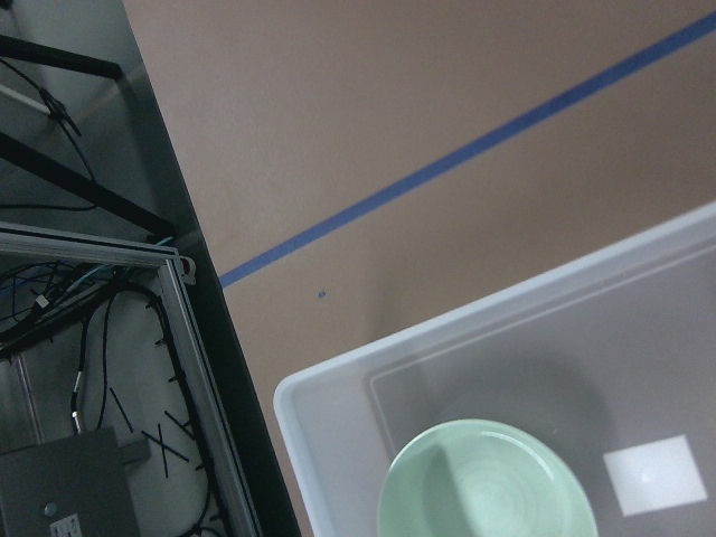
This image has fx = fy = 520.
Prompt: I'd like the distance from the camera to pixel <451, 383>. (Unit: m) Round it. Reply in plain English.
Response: Relative to the camera, pixel <451, 383> sits at a depth of 0.34 m.

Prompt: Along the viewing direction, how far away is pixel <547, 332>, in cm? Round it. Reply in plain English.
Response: In this image, the depth of pixel <547, 332> is roughly 32 cm.

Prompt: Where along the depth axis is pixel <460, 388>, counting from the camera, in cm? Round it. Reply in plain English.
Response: The depth of pixel <460, 388> is 34 cm.

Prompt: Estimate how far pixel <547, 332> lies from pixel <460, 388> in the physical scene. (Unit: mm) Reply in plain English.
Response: Straight-line distance, pixel <460, 388> to pixel <547, 332>: 65 mm.

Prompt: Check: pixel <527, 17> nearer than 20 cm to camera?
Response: No.

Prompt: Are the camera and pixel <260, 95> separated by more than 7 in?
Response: Yes.

